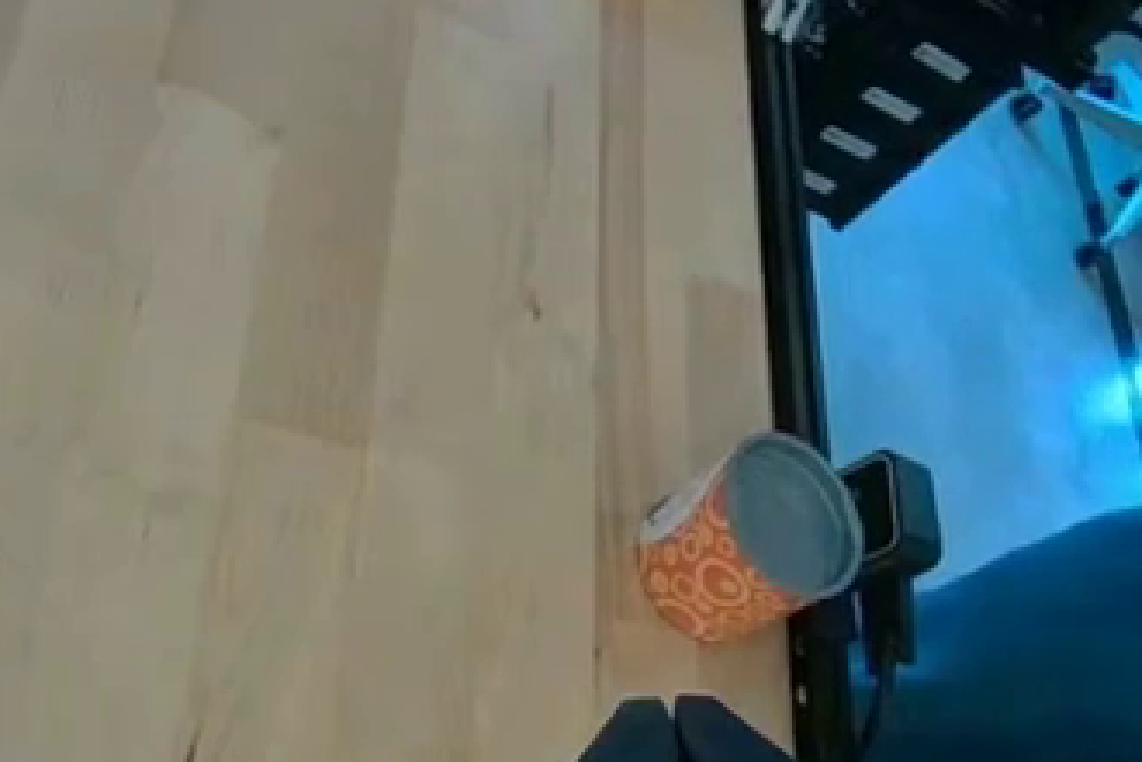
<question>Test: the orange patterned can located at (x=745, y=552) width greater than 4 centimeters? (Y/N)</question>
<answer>Y</answer>
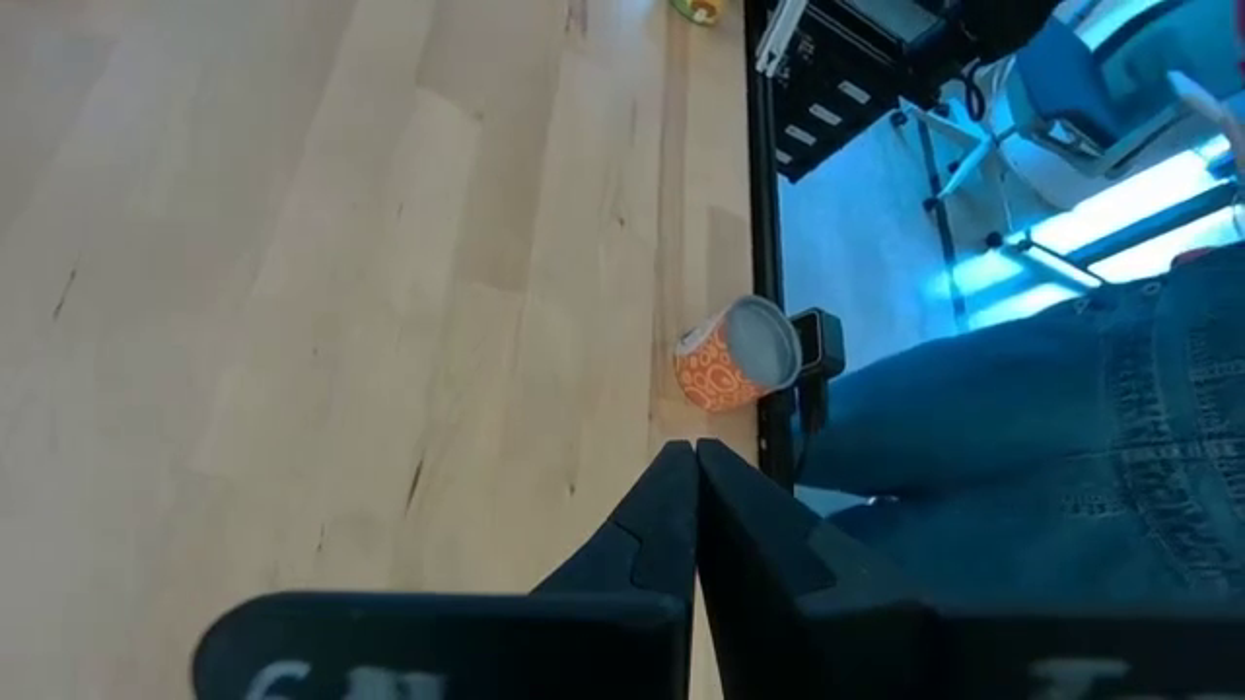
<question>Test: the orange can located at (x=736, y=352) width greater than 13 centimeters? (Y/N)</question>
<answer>N</answer>
